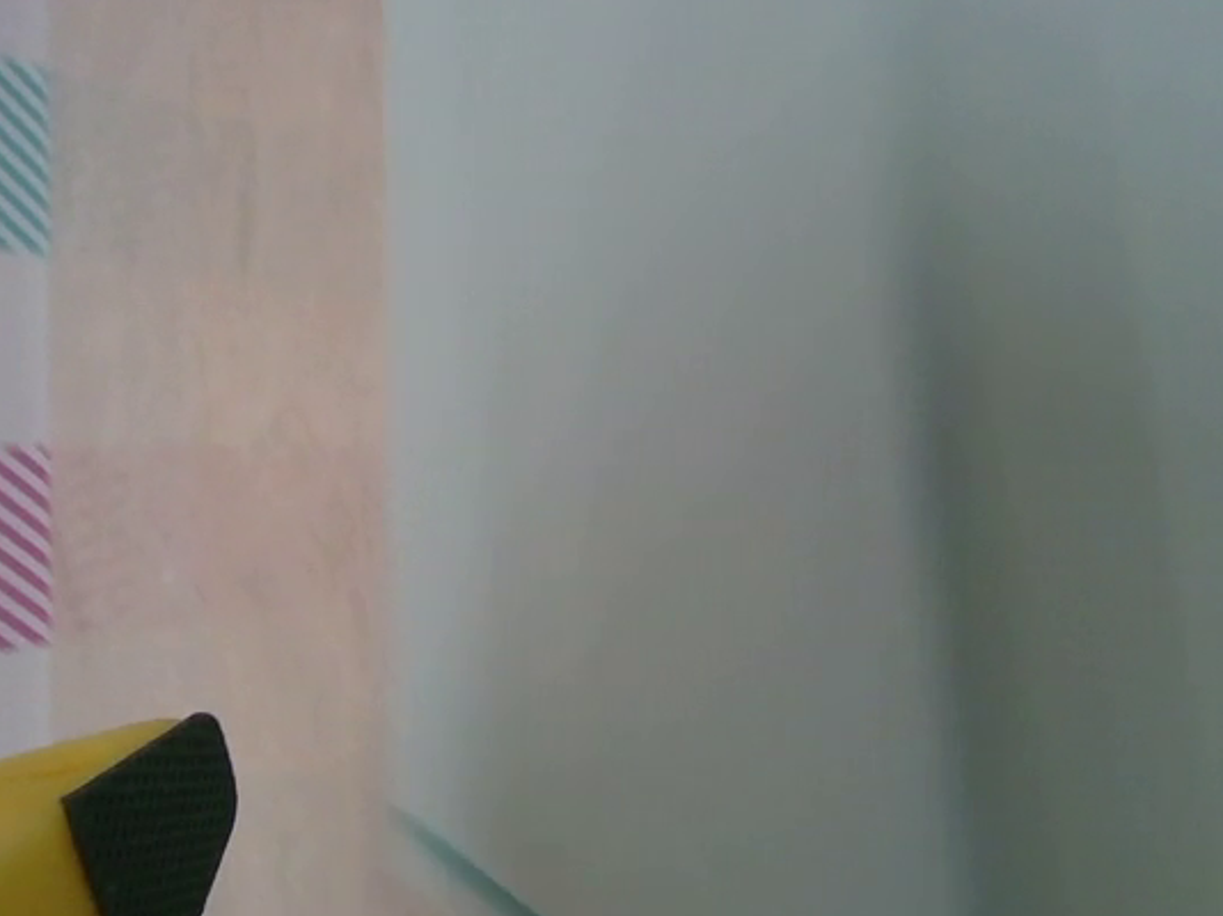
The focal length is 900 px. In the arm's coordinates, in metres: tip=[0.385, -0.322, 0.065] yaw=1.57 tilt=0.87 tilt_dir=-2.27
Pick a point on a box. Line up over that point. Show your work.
Box: at (859, 406)
Going straight down, the gripper lands at: (879, 696)
Error right in the picture ≈ -0.002 m
Error up in the picture ≈ 0.041 m
Picture right, in the arm's axes = (cos(yaw), sin(yaw)) = (cos(1.57), sin(1.57)) = (0.001, 1.000)
Picture up, in the arm's axes = (-sin(yaw), cos(yaw)) = (-1.000, 0.001)
Move = error right × picture right + error up × picture up = -0.002 × (0.001, 1.000) + 0.041 × (-1.000, 0.001) = (-0.041, -0.002) m
Target = tip + move = (0.385, -0.322) + (-0.041, -0.002) = (0.344, -0.324) m
Length of the move = √((-0.041)² + (-0.002)²) = 0.041 m
Lined up before the move (within 0.02 m)? 0.041 ≥ 0.02, so no
